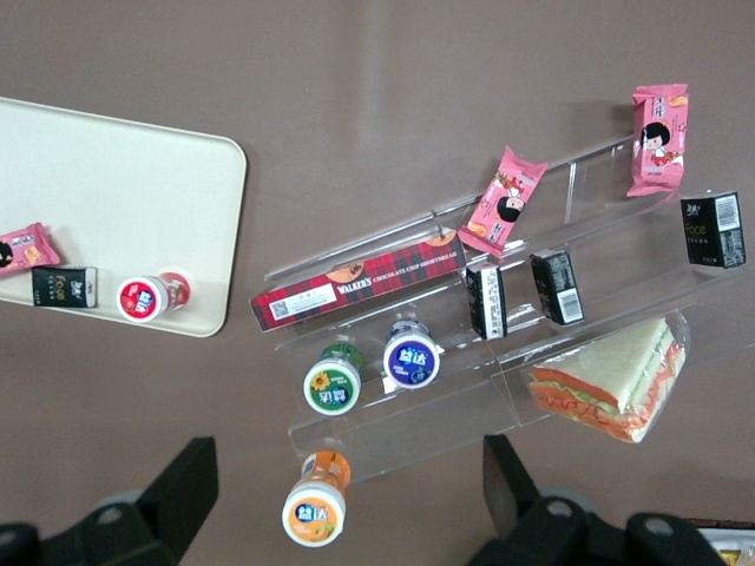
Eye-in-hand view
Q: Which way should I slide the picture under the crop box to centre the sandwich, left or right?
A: Left
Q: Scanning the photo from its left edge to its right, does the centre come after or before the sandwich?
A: Before
